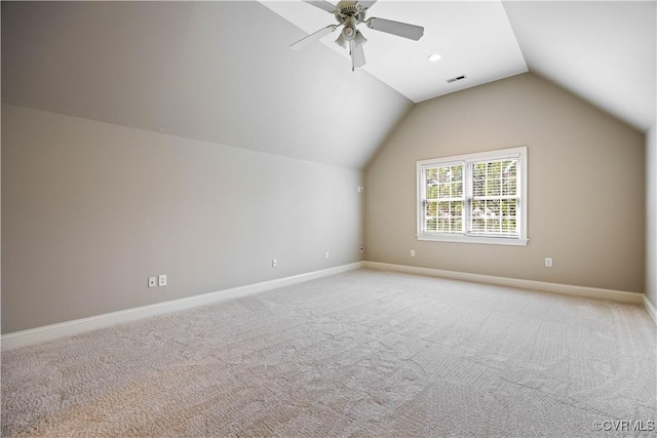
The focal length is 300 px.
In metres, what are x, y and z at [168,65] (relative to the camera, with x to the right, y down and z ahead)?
(-1.64, -1.58, 3.08)

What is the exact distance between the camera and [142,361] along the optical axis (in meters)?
2.39

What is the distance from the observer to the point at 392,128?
6.07 m

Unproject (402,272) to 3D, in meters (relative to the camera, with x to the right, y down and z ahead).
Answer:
(1.49, 1.07, 6.01)

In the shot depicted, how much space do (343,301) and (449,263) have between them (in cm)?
247

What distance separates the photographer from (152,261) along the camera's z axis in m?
3.53

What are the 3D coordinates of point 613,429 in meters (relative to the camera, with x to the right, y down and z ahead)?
(1.54, 1.14, 1.62)

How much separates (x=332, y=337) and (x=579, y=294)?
380 centimetres

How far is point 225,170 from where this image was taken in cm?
425

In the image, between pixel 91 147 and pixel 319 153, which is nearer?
pixel 91 147

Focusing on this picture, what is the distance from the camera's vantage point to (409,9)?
9.98 feet

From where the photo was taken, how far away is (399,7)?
3004 mm

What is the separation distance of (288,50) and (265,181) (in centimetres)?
193

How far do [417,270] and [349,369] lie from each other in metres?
3.93

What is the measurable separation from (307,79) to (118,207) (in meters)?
2.76

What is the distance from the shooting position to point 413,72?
4.50 m

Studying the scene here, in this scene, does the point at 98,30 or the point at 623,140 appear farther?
the point at 623,140

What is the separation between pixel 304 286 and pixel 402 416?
10.7 ft

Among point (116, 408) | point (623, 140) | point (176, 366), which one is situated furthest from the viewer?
point (623, 140)

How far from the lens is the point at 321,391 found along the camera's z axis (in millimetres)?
1976

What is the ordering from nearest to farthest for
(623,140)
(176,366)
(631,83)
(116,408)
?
(116,408)
(176,366)
(631,83)
(623,140)

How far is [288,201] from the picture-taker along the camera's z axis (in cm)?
512

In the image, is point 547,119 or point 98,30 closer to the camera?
point 98,30
